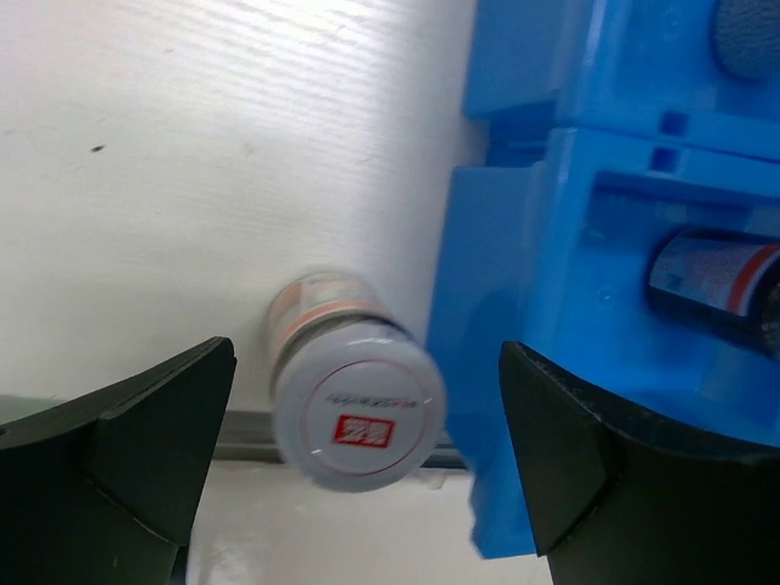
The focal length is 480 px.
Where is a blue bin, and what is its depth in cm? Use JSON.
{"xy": [553, 237], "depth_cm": 14.4}
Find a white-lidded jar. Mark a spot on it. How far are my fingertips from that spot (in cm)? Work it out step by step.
Where the fingertips would meet: pixel (363, 351), depth ~ 14.9 cm
White-lidded jar: pixel (358, 390), depth ~ 15.9 cm
Ahead = object depth - fingertip depth = 15.9 - 14.9 = 1.0 cm
Right of the fingertips ~ -0.2 cm
Down from the fingertips ~ 1.4 cm
Straight-line distance = sqrt(ahead**2 + right**2 + down**2) = sqrt(1.0**2 + (-0.2)**2 + 1.4**2) = 1.7 cm
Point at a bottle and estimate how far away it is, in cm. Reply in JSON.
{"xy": [713, 280], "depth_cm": 25.0}
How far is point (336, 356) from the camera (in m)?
0.155
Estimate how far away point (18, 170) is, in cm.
19.9
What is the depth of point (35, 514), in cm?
6.7
